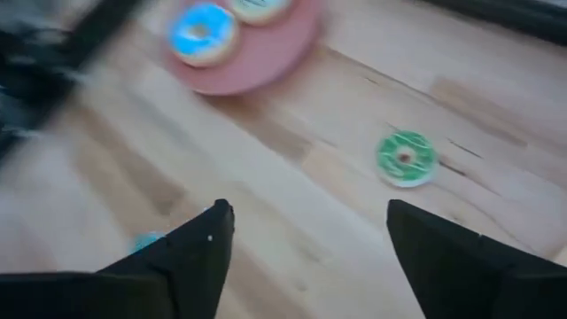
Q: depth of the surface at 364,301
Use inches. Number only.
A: 9.0
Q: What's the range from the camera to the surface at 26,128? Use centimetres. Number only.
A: 40.3
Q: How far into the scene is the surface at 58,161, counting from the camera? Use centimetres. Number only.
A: 38.3
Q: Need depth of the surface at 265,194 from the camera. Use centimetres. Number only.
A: 28.3
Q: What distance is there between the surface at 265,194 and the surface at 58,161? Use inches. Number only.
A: 12.0
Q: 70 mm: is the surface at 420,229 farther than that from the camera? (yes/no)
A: yes
